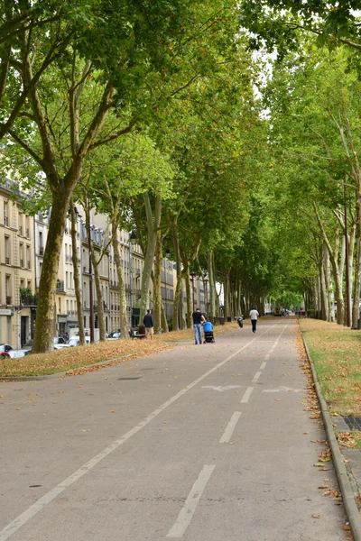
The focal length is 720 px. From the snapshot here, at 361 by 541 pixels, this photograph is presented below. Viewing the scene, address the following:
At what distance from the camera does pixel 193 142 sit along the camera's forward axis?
3606cm

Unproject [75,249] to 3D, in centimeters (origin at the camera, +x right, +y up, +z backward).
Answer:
(-532, 107, -3634)

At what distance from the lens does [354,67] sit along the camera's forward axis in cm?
1894

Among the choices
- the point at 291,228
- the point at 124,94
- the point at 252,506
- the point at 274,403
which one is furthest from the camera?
the point at 291,228

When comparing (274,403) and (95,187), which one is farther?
(95,187)

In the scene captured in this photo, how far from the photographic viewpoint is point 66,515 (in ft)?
19.7

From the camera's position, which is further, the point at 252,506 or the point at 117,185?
the point at 117,185

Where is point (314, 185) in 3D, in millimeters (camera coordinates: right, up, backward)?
(6745, 4292, -36125)

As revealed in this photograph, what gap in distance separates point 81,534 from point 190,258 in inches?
1873

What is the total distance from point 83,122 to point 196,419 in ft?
84.3

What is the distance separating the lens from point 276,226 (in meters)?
57.1

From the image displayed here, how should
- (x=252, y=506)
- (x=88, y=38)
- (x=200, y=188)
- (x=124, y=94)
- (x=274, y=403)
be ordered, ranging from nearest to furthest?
(x=252, y=506) < (x=274, y=403) < (x=88, y=38) < (x=124, y=94) < (x=200, y=188)

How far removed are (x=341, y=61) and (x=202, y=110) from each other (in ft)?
36.9

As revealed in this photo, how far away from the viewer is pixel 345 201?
35.9 m

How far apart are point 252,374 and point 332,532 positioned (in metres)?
12.8

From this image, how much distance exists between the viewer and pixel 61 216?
24.2m

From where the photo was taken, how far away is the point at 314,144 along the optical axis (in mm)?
37531

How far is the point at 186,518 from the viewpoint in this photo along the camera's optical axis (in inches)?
231

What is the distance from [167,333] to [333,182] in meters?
14.5

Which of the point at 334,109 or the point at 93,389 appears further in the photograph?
the point at 334,109

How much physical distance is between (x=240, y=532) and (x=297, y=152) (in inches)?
1278

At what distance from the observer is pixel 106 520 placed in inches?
230

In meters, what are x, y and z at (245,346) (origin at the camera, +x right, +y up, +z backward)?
(2.83, -3.35, -31.50)
